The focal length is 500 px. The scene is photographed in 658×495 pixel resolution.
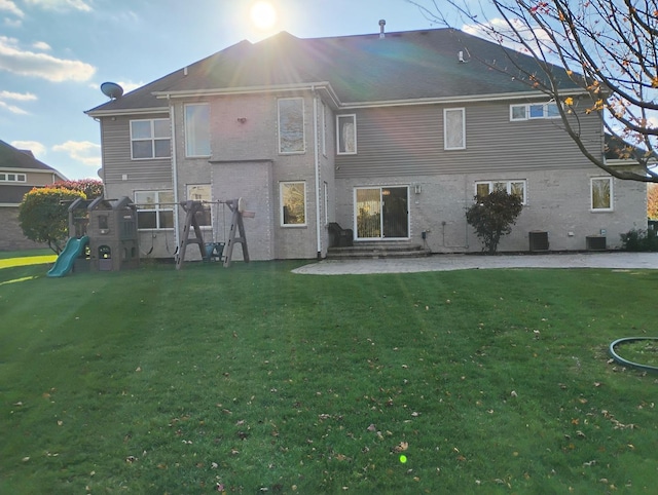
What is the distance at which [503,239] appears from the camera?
17.4 meters

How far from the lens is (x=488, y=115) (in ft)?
56.9

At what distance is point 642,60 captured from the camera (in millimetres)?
4539

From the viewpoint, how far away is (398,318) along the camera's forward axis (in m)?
7.05

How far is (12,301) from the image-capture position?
9.15 m

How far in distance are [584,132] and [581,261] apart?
5.67 metres

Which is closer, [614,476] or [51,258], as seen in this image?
[614,476]

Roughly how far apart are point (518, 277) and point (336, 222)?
8750 mm

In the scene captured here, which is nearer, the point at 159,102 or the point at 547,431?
the point at 547,431

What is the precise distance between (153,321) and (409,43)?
18.5m

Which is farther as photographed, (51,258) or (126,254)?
(51,258)

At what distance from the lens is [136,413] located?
4246 mm

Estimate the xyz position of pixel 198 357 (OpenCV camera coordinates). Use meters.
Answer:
(-1.48, 1.25, 5.63)

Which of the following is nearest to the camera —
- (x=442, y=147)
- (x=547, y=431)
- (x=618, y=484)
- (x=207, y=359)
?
(x=618, y=484)

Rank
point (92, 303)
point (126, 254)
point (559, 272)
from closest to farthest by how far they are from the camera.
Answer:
point (92, 303)
point (559, 272)
point (126, 254)

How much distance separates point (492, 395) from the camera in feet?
14.6

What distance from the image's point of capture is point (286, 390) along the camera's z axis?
4.63 metres

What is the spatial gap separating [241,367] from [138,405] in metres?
1.18

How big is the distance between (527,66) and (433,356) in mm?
15213

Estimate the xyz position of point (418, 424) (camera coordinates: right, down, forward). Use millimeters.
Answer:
(712, 1404, 3926)

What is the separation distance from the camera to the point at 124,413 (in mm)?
4242

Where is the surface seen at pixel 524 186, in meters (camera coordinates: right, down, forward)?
(6.83, -2.13, 17.30)

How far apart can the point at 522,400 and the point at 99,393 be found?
12.7ft
